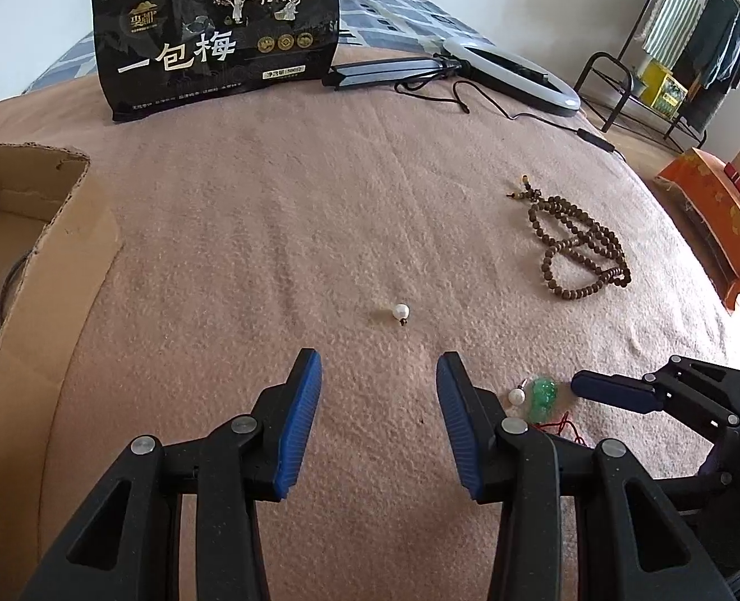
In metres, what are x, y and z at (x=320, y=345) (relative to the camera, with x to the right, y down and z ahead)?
(-0.024, 0.022, 0.166)

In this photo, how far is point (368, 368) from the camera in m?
0.164

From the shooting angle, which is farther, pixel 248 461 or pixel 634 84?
pixel 634 84

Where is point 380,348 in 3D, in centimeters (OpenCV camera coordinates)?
(0.5, 2.4, 17.1)

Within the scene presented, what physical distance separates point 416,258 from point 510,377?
89 mm

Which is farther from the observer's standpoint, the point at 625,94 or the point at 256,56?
the point at 625,94

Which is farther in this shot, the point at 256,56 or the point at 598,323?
the point at 256,56

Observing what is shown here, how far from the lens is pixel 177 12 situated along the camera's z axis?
0.178 metres

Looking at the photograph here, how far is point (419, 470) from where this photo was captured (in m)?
0.143

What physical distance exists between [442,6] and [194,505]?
5.909ft

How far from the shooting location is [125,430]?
12.2 centimetres

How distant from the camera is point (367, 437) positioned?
5.79 inches

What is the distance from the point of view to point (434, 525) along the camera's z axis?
0.426 ft

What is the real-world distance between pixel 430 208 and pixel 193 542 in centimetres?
24.0

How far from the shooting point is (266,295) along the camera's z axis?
0.173 metres

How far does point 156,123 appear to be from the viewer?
0.232 meters

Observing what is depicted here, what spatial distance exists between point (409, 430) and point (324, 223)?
0.128 metres

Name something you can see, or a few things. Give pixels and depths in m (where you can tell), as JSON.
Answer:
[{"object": "pearl earring", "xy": [401, 311], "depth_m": 0.178}, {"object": "clothes rack", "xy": [684, 47]}, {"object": "orange box", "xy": [722, 215]}, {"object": "cardboard box", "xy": [47, 249]}, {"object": "black snack bag", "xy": [221, 25], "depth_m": 0.212}]
